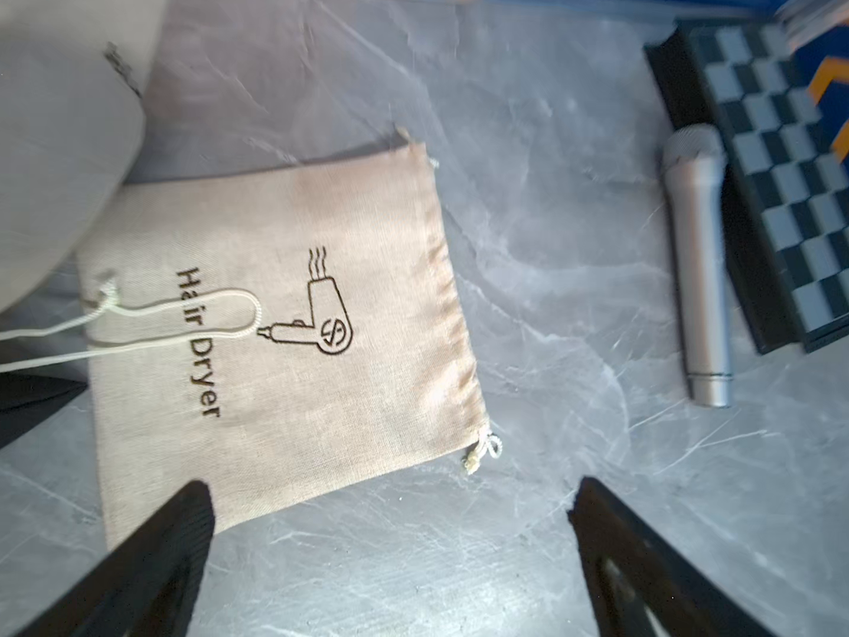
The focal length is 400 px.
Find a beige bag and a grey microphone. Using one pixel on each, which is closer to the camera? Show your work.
Beige bag: at (342, 396), depth ≈ 27.0 cm
Grey microphone: at (692, 153), depth ≈ 35.6 cm
Depths: 27.0 < 35.6
Closer to the camera: beige bag
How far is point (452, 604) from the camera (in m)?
0.265
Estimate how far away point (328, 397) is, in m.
0.268
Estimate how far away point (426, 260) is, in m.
0.299
